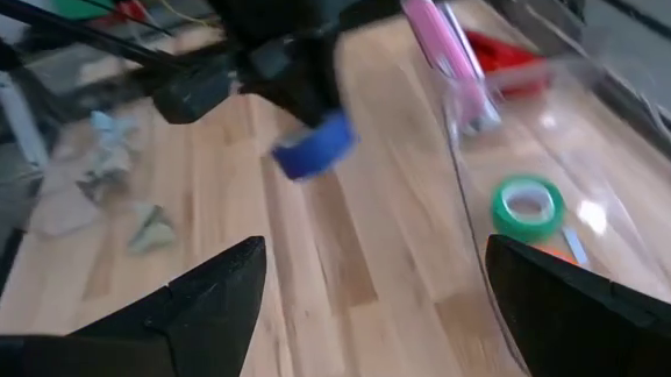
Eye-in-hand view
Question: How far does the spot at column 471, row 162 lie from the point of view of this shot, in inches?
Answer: The spot at column 471, row 162 has a depth from the camera of 16.2 inches.

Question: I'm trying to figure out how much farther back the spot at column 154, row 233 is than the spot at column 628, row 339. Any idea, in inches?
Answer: The depth of the spot at column 154, row 233 exceeds that of the spot at column 628, row 339 by 14.2 inches.

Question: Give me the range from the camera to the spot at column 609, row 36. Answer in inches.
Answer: Looking through the camera, the spot at column 609, row 36 is about 70.0 inches away.

